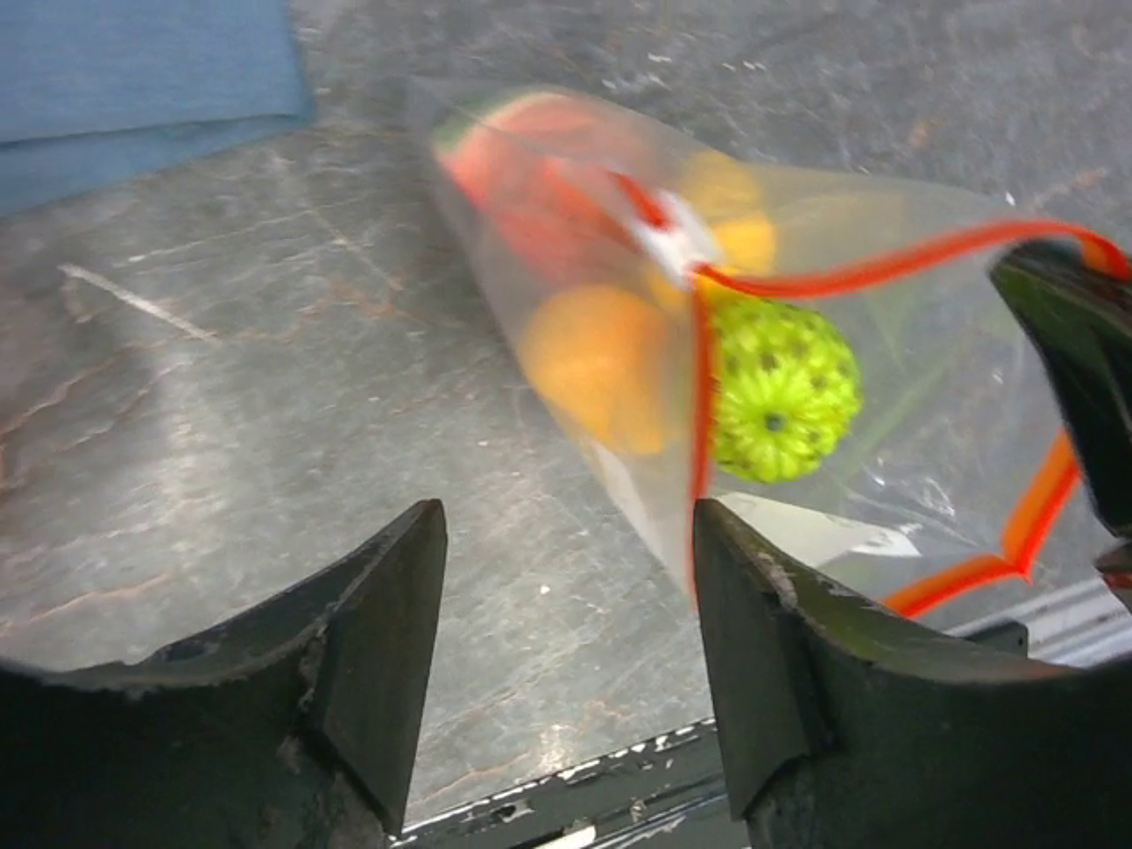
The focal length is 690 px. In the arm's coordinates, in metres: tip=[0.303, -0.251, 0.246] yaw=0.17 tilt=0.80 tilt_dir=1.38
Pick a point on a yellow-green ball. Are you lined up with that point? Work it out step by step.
Yellow-green ball: pixel (791, 398)
Where the gripper would land if lowered vertically: (417, 403)
Offset right in the image ≈ 0.123 m
Offset up in the image ≈ 0.011 m
Image right, in the arm's axes = (cos(yaw), sin(yaw)) = (cos(0.17), sin(0.17)) = (0.986, 0.169)
Image up, in the arm's axes = (-sin(yaw), cos(yaw)) = (-0.169, 0.986)
Move = offset right · image right + offset up · image up = 0.123 · (0.986, 0.169) + 0.011 · (-0.169, 0.986) = (0.119, 0.032) m
New position = tip + move = (0.303, -0.251) + (0.119, 0.032) = (0.422, -0.219) m
Length of the move = √(0.119² + 0.032²) = 0.123 m
Lined up (within 0.02 m)? 0.123 ≥ 0.02, so no
